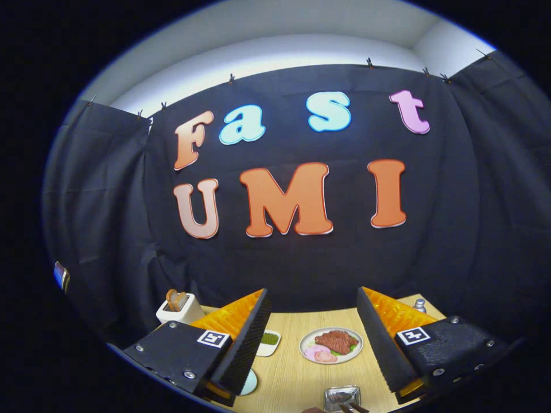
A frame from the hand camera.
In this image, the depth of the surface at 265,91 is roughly 705mm.
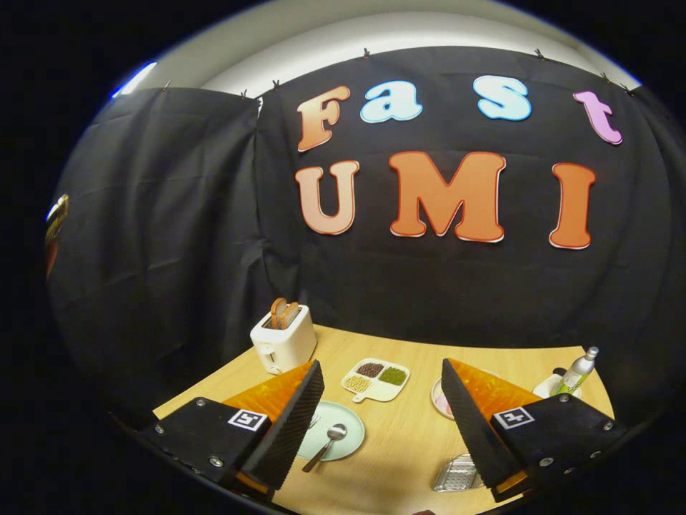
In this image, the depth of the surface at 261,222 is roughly 1051mm.
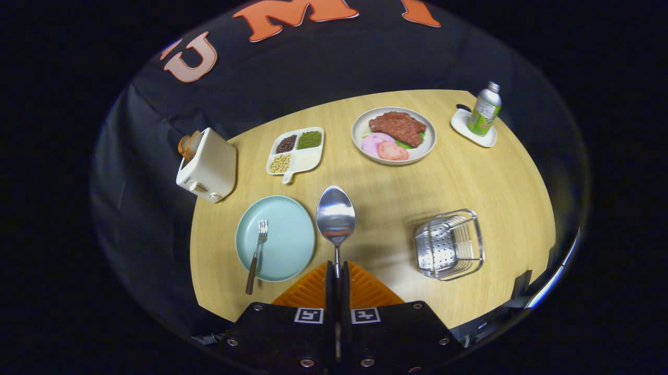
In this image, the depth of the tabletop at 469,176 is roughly 289mm.
